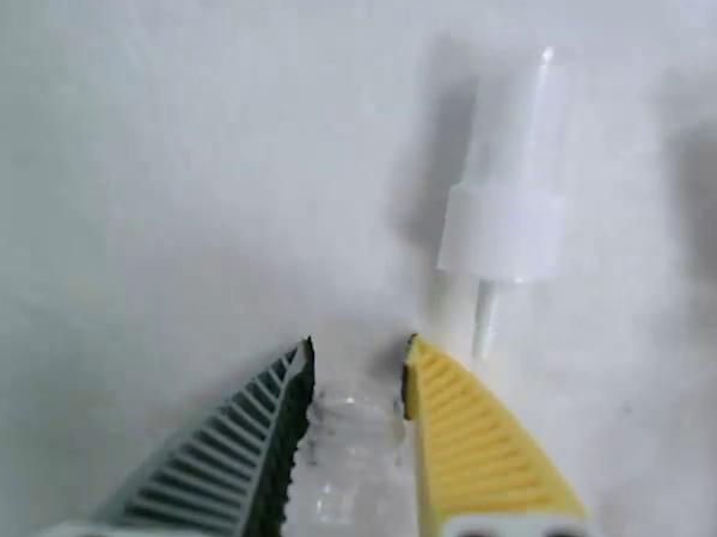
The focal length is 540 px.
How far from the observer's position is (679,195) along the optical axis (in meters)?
0.13

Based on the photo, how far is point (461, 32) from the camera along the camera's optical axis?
0.401 feet

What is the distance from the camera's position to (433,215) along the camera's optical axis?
5.23 inches

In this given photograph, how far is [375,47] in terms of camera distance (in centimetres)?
12.3

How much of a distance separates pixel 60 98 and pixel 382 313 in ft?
0.30

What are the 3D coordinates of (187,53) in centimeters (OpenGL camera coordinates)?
(-3.9, 4.9, -12.3)

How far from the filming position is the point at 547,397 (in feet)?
0.46

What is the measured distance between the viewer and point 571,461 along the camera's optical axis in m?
0.15

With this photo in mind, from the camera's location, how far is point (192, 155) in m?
0.13

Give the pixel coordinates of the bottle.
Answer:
[355, 424]

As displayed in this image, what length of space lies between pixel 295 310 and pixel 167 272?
0.111 ft

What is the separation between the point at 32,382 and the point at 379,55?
12.3cm

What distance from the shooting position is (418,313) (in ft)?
0.46

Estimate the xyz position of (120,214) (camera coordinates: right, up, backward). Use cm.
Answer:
(-5.9, 1.3, -13.2)

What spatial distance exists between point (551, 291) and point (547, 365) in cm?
2.0
